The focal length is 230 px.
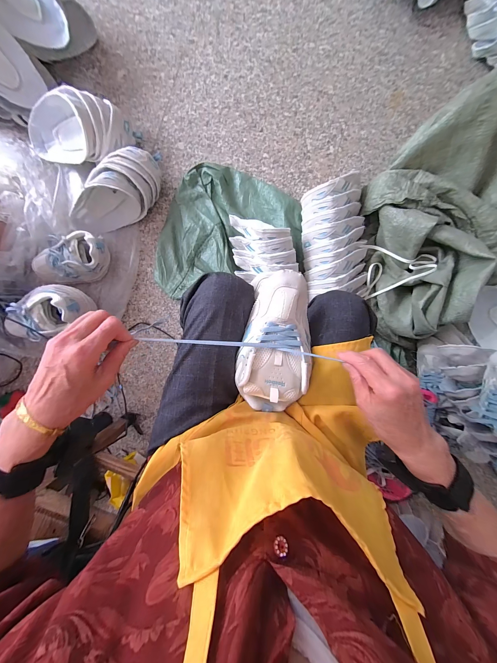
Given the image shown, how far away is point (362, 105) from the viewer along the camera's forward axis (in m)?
0.781

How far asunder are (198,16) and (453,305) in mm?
1256

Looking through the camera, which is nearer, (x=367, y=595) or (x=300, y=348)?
(x=367, y=595)

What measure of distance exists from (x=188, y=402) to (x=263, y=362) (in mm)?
140

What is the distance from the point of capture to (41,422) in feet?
0.753

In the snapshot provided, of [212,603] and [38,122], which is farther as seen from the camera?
[38,122]

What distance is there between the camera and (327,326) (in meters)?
0.372

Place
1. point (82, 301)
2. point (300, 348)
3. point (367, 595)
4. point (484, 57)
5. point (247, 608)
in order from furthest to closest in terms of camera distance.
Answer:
point (484, 57)
point (82, 301)
point (300, 348)
point (367, 595)
point (247, 608)

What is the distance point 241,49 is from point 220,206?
0.541m

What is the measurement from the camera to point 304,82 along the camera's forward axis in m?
0.777

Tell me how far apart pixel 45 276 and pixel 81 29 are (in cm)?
81.6

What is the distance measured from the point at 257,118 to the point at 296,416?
97.3cm

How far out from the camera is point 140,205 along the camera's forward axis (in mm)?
739

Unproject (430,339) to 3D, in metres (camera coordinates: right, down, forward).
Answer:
(0.596, 0.027, 0.742)

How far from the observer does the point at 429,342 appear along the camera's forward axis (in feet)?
2.436

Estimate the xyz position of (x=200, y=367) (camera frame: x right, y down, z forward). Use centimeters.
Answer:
(-7.7, 5.8, 36.1)

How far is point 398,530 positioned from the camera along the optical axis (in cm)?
23.0

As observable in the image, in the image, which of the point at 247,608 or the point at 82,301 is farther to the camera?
the point at 82,301

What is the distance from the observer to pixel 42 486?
0.441 meters

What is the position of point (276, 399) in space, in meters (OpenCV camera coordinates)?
(0.040, 0.097, 0.325)

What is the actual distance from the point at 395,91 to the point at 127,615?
52.16 inches

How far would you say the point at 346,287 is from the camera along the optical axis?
26.88 inches

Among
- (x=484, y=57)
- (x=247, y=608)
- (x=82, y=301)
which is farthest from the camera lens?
(x=484, y=57)
